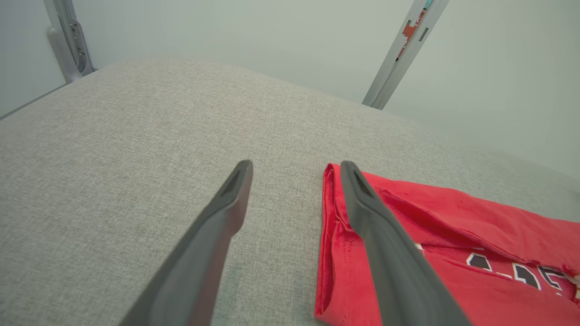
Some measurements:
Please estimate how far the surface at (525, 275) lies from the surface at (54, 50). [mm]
1092 millimetres

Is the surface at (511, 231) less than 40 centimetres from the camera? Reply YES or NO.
YES

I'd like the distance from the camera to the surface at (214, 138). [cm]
24.0 centimetres

